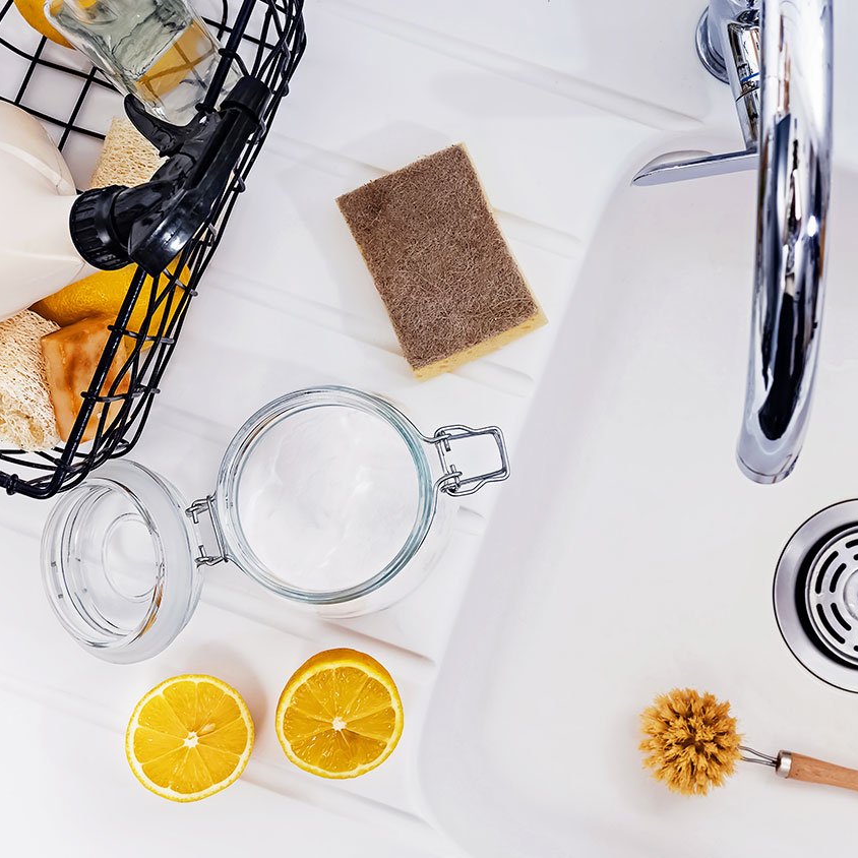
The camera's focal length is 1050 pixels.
point x=373, y=312 depth (from camera):
21.3 inches.
closest between the dish brush seen at x=716, y=750 and the black spray nozzle seen at x=169, y=189:
The black spray nozzle.
camera-to-point x=529, y=349 distance:
21.4 inches.
sensor-to-point x=471, y=272 distance:
20.6 inches.
